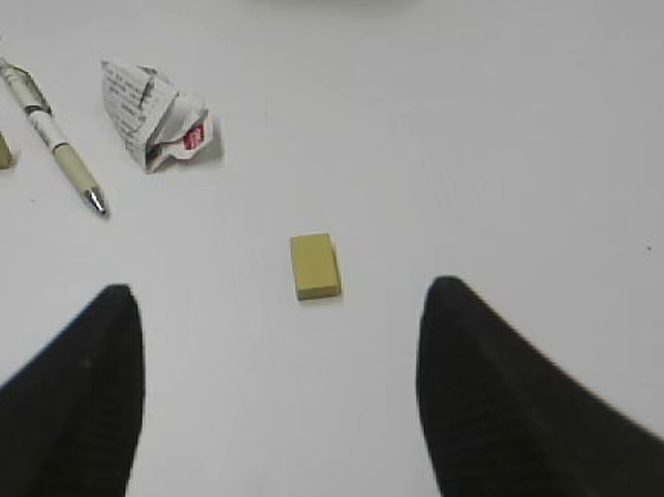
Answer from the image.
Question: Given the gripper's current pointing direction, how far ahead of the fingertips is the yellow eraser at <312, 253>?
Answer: ~232mm

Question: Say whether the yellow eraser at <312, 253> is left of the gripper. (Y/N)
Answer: N

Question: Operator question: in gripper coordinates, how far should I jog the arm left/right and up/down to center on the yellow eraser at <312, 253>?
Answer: 19mm right; 117mm down

